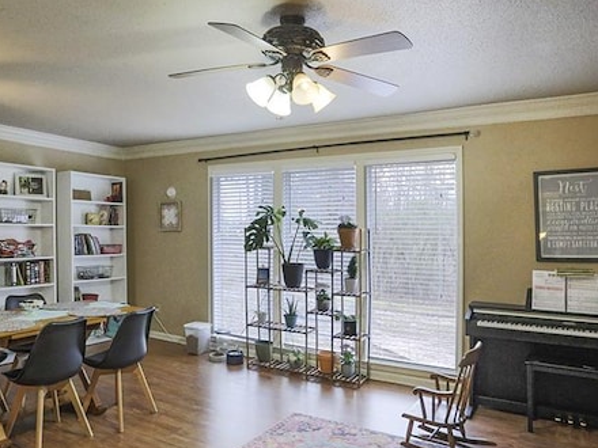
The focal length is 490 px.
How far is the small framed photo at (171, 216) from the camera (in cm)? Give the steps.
Endpoints: (170, 201), (170, 231)
Physical size ≈ 39.3 cm
Size in pixels = 231 - 201 = 30 px
Depth = focal length · physical size / size in pixels = 490 · 39.3 / 30 = 641.9 cm
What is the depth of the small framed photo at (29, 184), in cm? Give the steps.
Endpoints: (13, 184), (45, 184)
Physical size ≈ 36.0 cm
Size in pixels = 45 - 13 = 32 px
Depth = focal length · physical size / size in pixels = 490 · 36.0 / 32 = 551.2 cm
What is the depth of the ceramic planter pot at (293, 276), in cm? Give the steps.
Endpoints: (293, 262), (293, 288)
Physical size ≈ 26.8 cm
Size in pixels = 288 - 262 = 26 px
Depth = focal length · physical size / size in pixels = 490 · 26.8 / 26 = 505.1 cm
